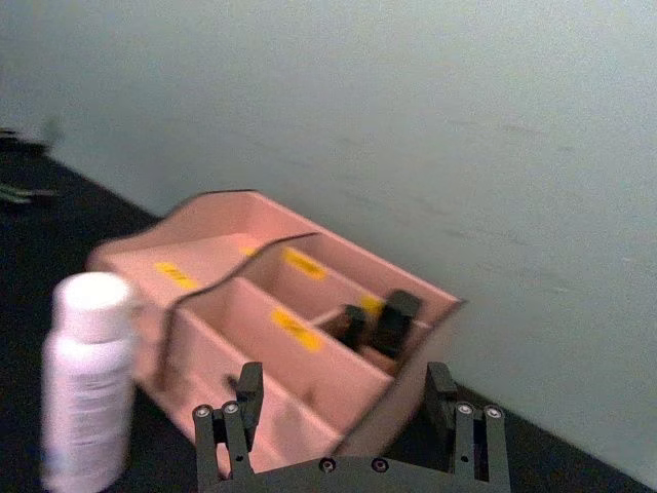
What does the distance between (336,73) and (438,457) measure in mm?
423

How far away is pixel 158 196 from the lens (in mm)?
674

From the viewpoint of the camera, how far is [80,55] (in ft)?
2.273

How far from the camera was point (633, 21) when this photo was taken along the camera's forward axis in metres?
0.340

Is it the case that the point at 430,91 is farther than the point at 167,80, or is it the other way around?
the point at 167,80

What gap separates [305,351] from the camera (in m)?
0.319

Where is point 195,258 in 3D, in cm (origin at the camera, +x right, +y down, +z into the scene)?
(-13.3, 1.2, 41.0)

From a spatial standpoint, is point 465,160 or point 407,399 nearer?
point 407,399

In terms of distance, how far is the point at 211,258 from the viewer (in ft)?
1.381

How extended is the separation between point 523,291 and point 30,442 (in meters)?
0.455

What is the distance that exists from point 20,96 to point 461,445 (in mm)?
1012

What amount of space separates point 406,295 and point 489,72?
0.819 ft

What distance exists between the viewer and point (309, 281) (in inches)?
15.08

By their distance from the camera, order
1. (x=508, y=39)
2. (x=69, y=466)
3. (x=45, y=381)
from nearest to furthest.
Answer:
(x=69, y=466) → (x=45, y=381) → (x=508, y=39)

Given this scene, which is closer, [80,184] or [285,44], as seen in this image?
[285,44]

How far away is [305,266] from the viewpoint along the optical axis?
0.383 metres

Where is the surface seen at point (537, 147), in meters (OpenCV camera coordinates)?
(0.208, -0.098, 0.396)

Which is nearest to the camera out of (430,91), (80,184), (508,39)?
(508,39)

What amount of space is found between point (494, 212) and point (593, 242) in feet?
0.316

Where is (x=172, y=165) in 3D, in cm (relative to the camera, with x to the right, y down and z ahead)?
(-24.3, -12.9, 64.1)

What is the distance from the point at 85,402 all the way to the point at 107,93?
2.031ft

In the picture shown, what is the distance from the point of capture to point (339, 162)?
1.646ft

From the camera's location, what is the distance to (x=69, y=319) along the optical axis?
21.0 centimetres
